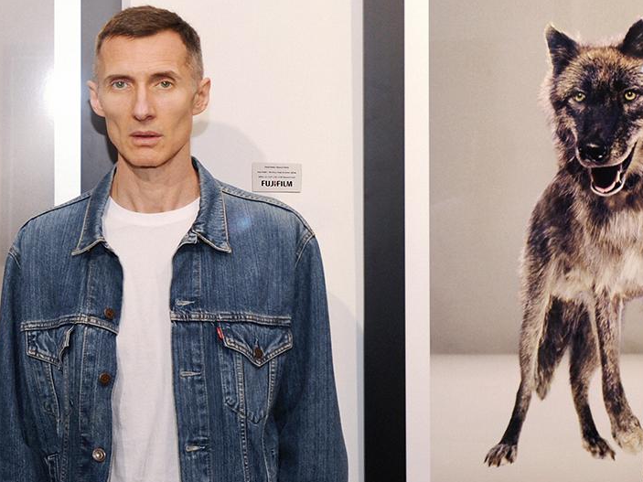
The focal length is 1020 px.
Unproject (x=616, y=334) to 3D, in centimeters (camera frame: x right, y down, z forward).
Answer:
(55, 17, 204)

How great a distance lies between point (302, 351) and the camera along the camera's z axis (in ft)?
5.32

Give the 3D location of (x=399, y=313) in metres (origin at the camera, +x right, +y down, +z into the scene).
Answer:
(0.14, 0.13, 1.99)

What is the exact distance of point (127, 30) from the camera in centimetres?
154

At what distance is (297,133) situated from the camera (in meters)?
1.98

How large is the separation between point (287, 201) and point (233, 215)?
1.19 feet

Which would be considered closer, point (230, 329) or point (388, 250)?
point (230, 329)

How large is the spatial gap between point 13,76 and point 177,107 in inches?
19.3

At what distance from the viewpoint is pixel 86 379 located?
1526 mm

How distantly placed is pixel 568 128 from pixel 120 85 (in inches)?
35.5

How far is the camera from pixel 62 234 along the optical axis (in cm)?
160

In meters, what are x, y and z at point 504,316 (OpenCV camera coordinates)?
(0.34, 0.14, 2.02)

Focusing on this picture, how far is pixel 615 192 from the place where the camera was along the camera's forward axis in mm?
2030

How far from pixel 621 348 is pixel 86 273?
105 centimetres

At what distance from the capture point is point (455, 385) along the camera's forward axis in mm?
2012

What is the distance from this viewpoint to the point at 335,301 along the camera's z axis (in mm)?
2011

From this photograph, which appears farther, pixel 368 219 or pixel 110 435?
pixel 368 219

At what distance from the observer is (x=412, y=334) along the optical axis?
6.55 ft

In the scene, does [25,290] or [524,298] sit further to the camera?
[524,298]

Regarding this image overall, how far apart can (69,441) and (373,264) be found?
2.28 feet

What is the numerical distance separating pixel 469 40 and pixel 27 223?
2.97 feet
